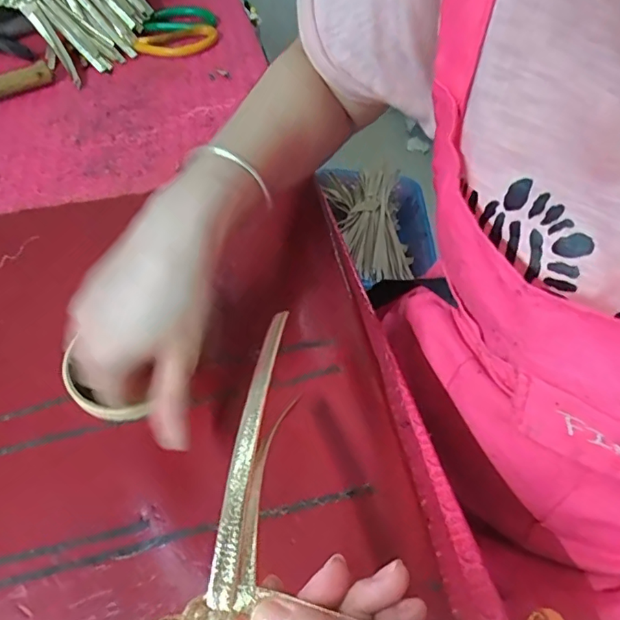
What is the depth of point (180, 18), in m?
0.62
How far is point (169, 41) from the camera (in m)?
0.59
